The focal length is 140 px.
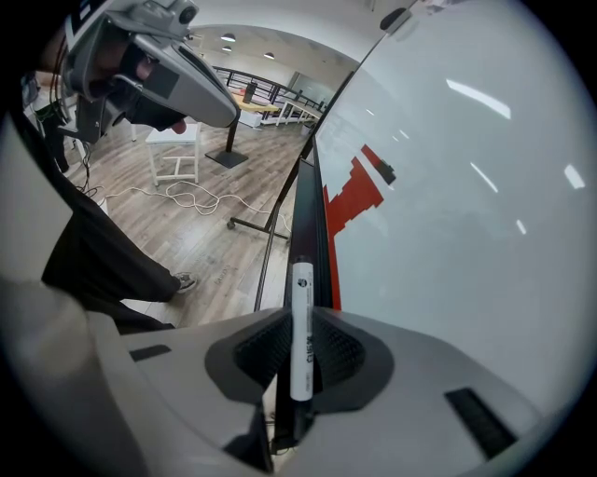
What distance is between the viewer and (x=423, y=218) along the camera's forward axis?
0.073m

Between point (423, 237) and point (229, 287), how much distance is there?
1.011 metres

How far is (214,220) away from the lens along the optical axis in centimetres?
106.4

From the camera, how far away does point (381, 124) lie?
0.451 ft

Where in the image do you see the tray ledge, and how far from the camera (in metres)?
(315, 232), 0.184 metres

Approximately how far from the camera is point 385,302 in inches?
3.17

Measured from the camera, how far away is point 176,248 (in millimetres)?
815

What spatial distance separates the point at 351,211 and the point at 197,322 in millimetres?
998

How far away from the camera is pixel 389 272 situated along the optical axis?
86 mm

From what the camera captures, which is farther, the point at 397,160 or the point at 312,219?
the point at 312,219

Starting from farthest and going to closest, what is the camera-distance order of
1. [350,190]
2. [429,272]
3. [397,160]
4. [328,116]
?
[328,116] → [350,190] → [397,160] → [429,272]

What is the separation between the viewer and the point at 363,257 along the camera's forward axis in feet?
0.372

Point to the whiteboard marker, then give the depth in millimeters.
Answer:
(300,325), 102 millimeters

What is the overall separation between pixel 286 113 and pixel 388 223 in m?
5.006

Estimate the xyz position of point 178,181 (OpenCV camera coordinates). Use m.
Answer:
(-1.222, -0.568, 1.099)

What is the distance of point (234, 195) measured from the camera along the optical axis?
130.0 centimetres

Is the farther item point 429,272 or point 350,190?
point 350,190

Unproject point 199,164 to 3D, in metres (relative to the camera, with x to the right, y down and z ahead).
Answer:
(-1.193, -0.865, 1.342)

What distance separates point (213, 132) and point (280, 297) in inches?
110.11
